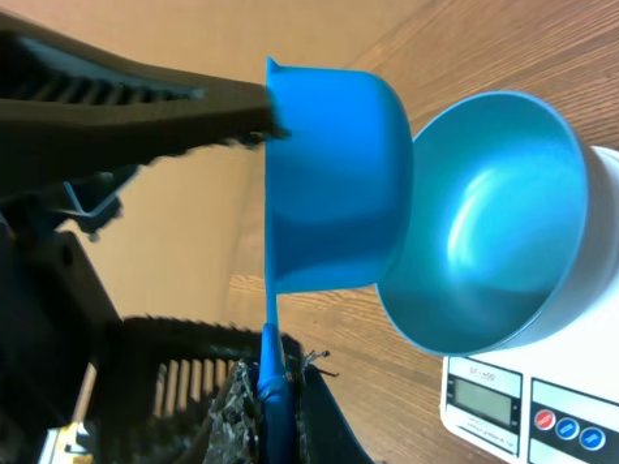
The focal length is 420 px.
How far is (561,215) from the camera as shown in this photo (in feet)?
0.929

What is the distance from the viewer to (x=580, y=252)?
0.200m

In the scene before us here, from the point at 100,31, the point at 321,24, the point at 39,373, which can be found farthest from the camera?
the point at 100,31

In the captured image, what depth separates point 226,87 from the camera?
0.296ft

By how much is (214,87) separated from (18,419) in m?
0.115

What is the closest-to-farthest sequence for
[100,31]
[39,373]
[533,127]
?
1. [39,373]
2. [533,127]
3. [100,31]

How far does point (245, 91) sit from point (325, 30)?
0.609m

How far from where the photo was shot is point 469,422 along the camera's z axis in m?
0.325

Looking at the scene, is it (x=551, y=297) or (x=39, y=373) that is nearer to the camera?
(x=39, y=373)

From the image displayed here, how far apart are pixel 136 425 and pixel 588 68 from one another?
15.01 inches

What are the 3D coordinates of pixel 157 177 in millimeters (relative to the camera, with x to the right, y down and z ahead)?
(-333, -118, 905)

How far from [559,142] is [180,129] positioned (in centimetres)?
26.6

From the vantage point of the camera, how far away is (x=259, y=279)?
0.820m

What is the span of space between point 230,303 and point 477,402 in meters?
0.700

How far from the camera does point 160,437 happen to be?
13.7 centimetres

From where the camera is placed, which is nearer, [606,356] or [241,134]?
[241,134]

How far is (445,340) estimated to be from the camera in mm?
278

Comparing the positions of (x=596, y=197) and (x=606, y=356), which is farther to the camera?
(x=606, y=356)

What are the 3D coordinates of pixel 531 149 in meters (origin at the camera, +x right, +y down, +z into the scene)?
(0.151, -0.057, 0.295)

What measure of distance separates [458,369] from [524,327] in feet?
0.479

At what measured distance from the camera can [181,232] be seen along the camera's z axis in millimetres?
937

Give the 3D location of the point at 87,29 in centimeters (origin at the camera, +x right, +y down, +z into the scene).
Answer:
(-40.8, -37.4, 75.2)

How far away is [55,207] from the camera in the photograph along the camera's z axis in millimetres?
159
